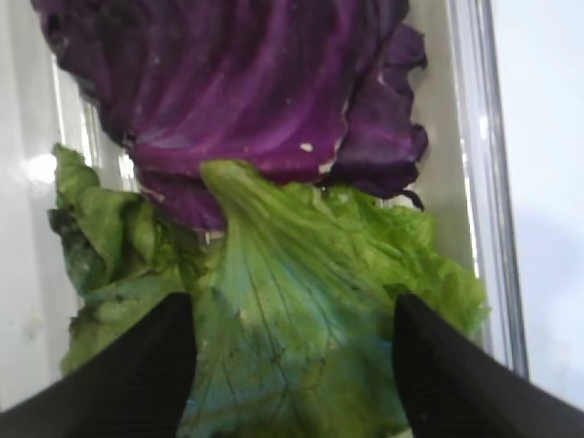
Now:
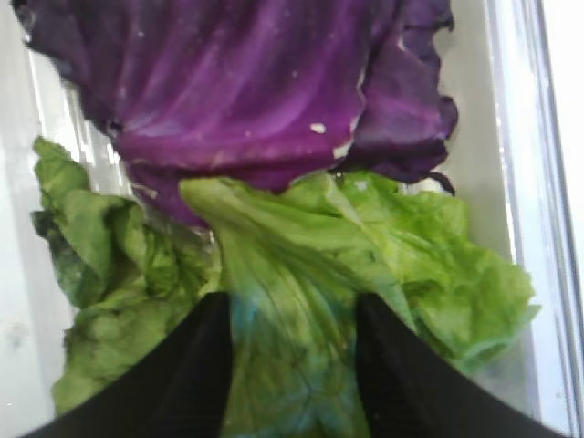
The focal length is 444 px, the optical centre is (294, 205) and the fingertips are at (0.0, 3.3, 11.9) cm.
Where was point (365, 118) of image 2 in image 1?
[347, 140]
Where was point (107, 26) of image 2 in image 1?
[127, 53]
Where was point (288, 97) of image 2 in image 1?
[282, 120]
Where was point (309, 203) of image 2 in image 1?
[303, 201]
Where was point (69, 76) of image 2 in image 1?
[92, 93]
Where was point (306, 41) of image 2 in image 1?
[299, 74]
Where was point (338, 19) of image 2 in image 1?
[327, 56]
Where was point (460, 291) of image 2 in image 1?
[425, 295]
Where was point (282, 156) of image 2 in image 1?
[274, 169]
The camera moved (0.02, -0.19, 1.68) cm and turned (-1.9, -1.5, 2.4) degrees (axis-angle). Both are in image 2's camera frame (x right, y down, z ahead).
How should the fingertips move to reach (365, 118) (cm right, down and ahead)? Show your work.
Match in image 1: (347, 140)
Lens distortion: small
Without the rotation = (347, 140) rotated by (1.9, 1.5, -2.4) degrees = (356, 122)
Disparity in x = 356 - 365 = -9 px, too small to triangulate
Estimated depth: about 11.4 cm
Right of the camera = (x - centre x) * depth / focal length = (365 - 294) * 11.4 / 444 = 1.8 cm
Down from the camera = (y - centre y) * depth / focal length = (118 - 205) * 11.4 / 444 = -2.2 cm
From the fingertips = (right, down, depth) - fingertips = (1.8, -2.2, 11.4) - (0.0, 3.3, 11.9) = (1.8, -5.5, -0.5) cm
Would the fingertips close on that exact spot? no
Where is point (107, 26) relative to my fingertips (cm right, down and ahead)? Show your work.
Match in image 1: (127, 53)
Lens distortion: small
Without the rotation = (127, 53) rotated by (1.9, 1.5, -2.4) degrees = (132, 45)
Disparity in x = 132 - 107 = 25 px
Pixels from centre = 132 - 294 = -162 px
Depth = (focal length * move right - pixels from centre * move ahead) / disparity = (444 * 0.02 - (-162) * 1.68) / 25 = (8.88 - (-272.16)) / 25 = 281.04 / 25 = 11.2 cm
Right of the camera = (x - centre x) * depth / focal length = (107 - 294) * 11.2 / 444 = -4.7 cm
Down from the camera = (y - centre y) * depth / focal length = (26 - 205) * 11.2 / 444 = -4.5 cm
From the fingertips = (right, down, depth) - fingertips = (-4.7, -4.5, 11.2) - (0.0, 3.3, 11.9) = (-4.7, -7.8, -0.7) cm
Would the fingertips close on that exact spot? no
